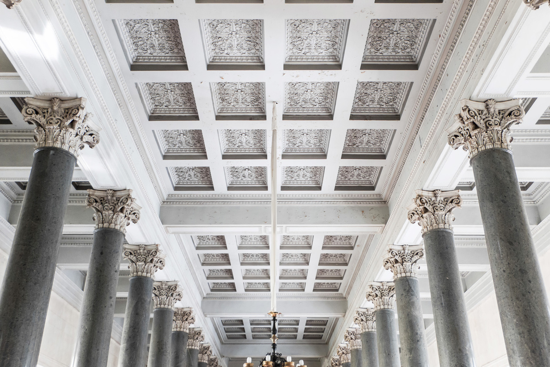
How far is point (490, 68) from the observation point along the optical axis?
6727 millimetres

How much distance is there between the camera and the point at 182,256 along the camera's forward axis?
1496 cm

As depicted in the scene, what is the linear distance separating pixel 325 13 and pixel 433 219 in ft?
14.4

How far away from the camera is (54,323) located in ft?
48.4

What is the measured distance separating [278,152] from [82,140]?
4639 millimetres

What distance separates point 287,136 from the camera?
10852 millimetres

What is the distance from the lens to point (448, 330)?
8227 mm

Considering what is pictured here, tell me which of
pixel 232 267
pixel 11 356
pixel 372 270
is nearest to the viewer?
pixel 11 356

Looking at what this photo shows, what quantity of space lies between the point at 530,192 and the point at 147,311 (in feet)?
31.5

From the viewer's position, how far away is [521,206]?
6.40 m

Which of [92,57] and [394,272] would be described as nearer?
[92,57]

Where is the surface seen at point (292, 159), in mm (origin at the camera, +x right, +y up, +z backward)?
(407, 572, -11359)

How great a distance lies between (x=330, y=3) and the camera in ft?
24.8

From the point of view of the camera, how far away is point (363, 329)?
1638 cm

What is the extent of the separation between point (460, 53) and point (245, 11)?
11.3 feet

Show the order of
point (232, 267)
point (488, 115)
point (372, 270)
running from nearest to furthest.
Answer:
point (488, 115) < point (372, 270) < point (232, 267)

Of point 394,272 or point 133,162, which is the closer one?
point 133,162

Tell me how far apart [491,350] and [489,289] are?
191 cm

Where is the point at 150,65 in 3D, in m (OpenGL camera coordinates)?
(-2.25, 2.13, -8.78)

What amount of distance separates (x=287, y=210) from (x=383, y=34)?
19.0 ft

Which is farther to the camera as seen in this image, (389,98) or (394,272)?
(394,272)

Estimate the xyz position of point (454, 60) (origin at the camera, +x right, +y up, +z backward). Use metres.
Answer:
(2.91, 2.00, -7.88)

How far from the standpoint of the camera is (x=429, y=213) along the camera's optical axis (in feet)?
31.0
